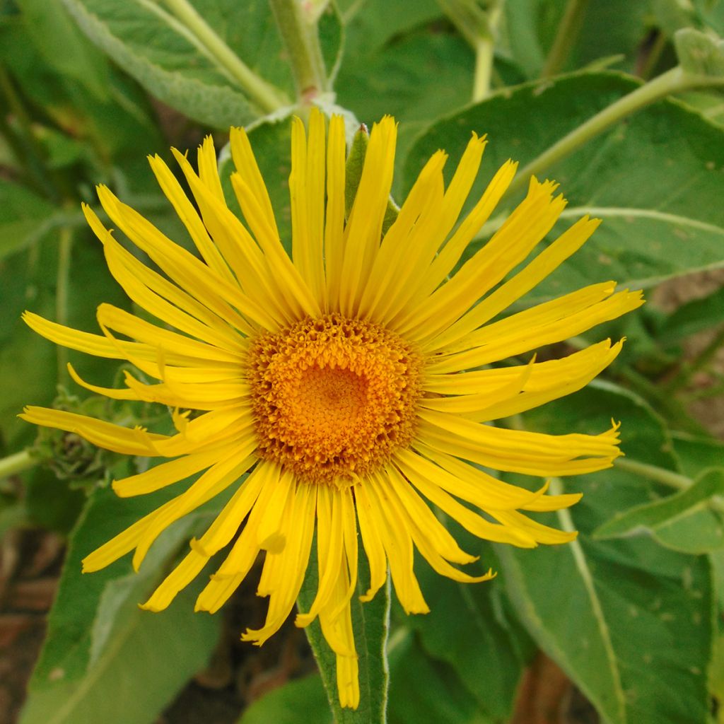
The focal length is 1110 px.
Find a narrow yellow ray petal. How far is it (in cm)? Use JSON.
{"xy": [538, 328], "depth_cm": 12.9}
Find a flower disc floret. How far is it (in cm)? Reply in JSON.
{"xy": [333, 396], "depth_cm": 14.3}
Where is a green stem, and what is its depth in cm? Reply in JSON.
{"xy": [62, 294], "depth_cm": 20.7}
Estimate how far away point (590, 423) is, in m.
0.168
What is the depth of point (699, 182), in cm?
15.3
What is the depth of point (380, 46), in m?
0.215
